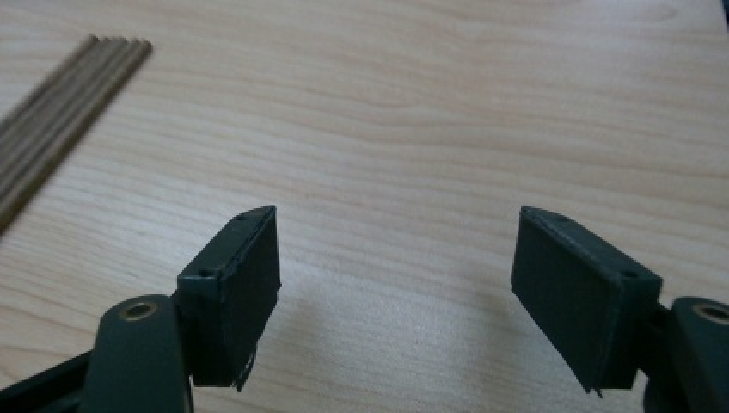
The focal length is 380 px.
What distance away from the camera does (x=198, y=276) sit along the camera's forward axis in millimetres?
63

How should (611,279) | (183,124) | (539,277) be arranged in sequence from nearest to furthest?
(611,279)
(539,277)
(183,124)

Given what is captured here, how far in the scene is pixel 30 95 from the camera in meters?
0.161

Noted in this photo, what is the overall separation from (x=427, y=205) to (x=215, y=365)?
0.086 meters

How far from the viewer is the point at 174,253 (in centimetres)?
12.7

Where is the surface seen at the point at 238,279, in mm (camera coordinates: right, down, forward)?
(-23, 14, 69)

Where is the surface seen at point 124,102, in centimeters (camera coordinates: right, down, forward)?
(-10.5, -4.6, 16.3)

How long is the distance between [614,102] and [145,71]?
0.206m

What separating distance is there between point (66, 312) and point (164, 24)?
0.473 ft

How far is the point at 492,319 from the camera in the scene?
0.112 metres

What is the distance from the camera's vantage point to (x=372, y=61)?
169mm

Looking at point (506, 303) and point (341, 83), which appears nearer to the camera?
point (506, 303)

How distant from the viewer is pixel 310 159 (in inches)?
5.64

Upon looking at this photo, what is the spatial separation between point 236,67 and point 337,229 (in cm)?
9.6

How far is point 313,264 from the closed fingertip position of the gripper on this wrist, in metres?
0.030

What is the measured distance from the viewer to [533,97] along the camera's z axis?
0.506 feet

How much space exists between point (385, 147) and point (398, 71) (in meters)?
0.042

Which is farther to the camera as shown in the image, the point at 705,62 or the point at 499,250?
the point at 705,62

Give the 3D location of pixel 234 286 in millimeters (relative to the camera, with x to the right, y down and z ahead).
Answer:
(-23, 15, 67)

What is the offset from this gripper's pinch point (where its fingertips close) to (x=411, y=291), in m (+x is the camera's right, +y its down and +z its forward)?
(0.006, 0.020, 0.005)

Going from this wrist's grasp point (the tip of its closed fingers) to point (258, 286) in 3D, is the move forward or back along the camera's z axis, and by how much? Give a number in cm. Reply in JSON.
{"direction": "back", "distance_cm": 3.2}

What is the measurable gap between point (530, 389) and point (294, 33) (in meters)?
0.174

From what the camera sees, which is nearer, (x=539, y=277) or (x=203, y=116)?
(x=539, y=277)

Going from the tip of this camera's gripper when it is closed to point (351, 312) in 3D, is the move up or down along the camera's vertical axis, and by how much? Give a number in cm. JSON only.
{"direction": "down", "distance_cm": 2.6}

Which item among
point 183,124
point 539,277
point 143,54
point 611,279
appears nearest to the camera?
point 611,279

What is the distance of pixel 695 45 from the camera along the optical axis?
0.165 meters

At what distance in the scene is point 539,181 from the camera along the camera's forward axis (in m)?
0.135
